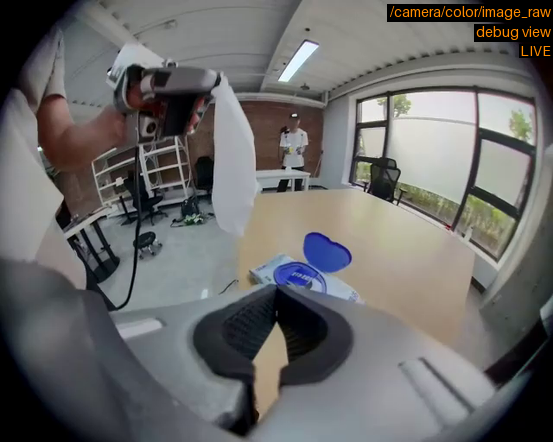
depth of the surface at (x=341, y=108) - 2.69 meters.
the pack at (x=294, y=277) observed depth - 0.24 meters.
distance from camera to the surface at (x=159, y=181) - 2.96 meters.
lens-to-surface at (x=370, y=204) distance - 0.68 meters.
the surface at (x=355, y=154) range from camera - 3.05 meters.
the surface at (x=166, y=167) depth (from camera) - 2.55 meters.
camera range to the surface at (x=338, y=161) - 3.43 meters.
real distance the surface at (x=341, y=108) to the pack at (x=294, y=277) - 4.46 meters.
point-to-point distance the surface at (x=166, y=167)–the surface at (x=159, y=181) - 0.81 meters.
